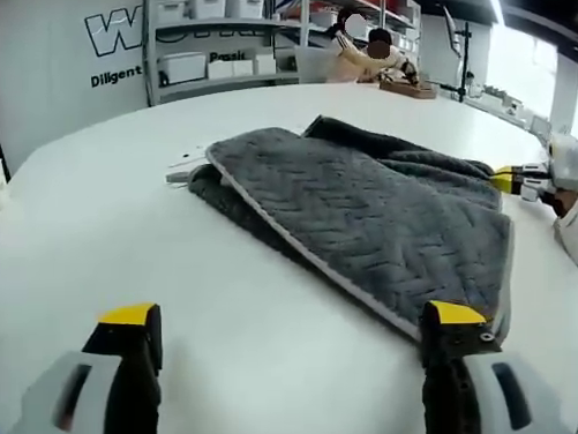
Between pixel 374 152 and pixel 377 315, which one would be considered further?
pixel 374 152

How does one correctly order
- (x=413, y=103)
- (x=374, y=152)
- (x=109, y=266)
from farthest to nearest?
(x=413, y=103), (x=374, y=152), (x=109, y=266)

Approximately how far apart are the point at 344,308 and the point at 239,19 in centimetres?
225.4

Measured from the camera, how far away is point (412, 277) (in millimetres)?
150

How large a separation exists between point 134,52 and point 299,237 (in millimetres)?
2586

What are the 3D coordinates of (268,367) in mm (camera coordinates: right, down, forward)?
(-12, 85, 119)

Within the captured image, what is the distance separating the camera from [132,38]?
149.0 cm

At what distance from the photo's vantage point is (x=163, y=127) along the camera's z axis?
1.596 ft

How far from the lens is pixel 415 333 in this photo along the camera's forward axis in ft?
0.404

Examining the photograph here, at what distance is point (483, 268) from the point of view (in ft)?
0.484

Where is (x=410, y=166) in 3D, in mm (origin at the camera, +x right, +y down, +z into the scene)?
(157, -63, 284)

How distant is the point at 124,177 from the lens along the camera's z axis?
29.4 centimetres

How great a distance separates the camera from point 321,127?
296 mm

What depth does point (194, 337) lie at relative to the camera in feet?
0.427

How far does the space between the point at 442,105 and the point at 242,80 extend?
1.804m

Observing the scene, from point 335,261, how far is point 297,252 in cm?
3.8

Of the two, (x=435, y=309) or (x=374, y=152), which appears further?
(x=374, y=152)

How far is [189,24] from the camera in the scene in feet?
4.442

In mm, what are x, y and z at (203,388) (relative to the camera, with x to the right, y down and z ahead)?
(-47, 96, 104)

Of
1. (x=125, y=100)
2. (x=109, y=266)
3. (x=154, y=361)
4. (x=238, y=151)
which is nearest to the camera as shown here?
(x=154, y=361)

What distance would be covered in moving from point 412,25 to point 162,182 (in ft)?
16.590

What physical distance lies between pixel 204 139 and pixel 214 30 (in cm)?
249.0
